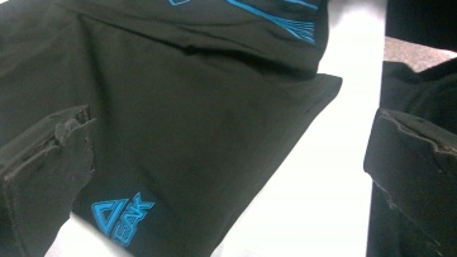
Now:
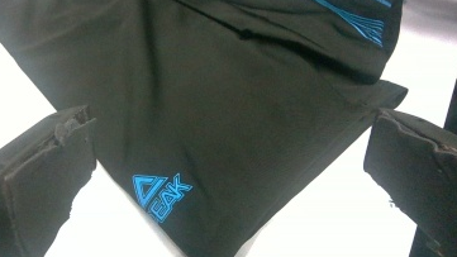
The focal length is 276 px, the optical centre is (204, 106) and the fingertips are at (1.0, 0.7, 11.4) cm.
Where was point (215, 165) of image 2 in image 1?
[175, 177]
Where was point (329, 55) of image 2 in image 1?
[269, 58]
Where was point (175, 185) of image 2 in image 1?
[136, 205]
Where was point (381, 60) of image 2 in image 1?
[316, 56]
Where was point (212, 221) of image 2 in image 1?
[179, 234]
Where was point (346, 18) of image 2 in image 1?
[280, 23]
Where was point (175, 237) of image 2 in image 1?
out of view
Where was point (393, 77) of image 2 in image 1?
[328, 70]
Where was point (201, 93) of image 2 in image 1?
[154, 111]
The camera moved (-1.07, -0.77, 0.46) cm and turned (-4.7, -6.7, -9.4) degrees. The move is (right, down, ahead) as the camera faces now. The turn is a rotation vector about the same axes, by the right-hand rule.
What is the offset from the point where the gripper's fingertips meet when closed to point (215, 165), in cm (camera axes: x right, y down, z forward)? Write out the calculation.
Match in image 1: (175, 177)
Lens distortion: small
Without the rotation = (175, 177) rotated by (4.7, 6.7, 9.4) degrees = (198, 150)
Disparity in x = 198 - 215 = -17 px
Pixels from centre = 198 - 204 = -6 px
Depth = (focal length * move right - pixels from centre * move ahead) / disparity = (276 * (-1.07) - (-6) * 0.46) / (-17) = (-295.32 - (-2.76)) / (-17) = -292.56 / (-17) = 17.2 cm
Right of the camera = (x - centre x) * depth / focal length = (215 - 204) * 17.2 / 276 = 0.7 cm
Down from the camera = (y - centre y) * depth / focal length = (165 - 106) * 17.2 / 276 = 3.7 cm
Offset = (right, down, depth) - fingertips = (0.7, 3.7, 17.2) - (1.0, 0.7, 11.4) = (-0.3, 3.0, 5.8) cm
Between the fingers? no
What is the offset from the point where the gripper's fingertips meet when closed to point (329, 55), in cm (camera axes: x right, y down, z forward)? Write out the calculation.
Match in image 1: (269, 58)
Lens distortion: small, but there's too little parallax to triangulate reliably
Depth: about 22.8 cm
Right of the camera: about 10.5 cm
Down from the camera: about -4.3 cm
Offset = (right, down, depth) - fingertips = (10.5, -4.3, 22.8) - (1.0, 0.7, 11.4) = (9.5, -5.0, 11.4) cm
Between the fingers? no
